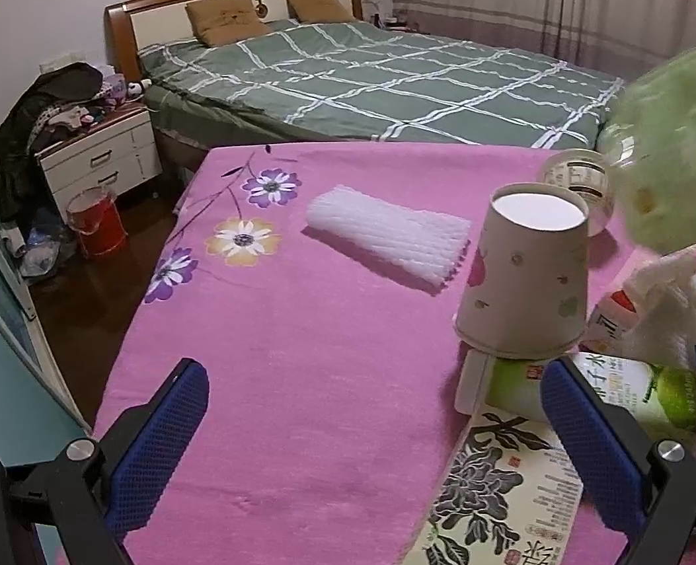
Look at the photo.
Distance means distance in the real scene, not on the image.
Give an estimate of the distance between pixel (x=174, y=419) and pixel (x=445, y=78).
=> 1.680 m
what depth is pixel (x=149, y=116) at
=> 1.662 m
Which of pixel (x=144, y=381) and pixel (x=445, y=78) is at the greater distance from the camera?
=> Pixel (x=445, y=78)
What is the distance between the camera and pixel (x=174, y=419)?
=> 0.091 m
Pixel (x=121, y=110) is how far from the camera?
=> 1.604 m
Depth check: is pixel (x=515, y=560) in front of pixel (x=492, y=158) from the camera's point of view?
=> Yes
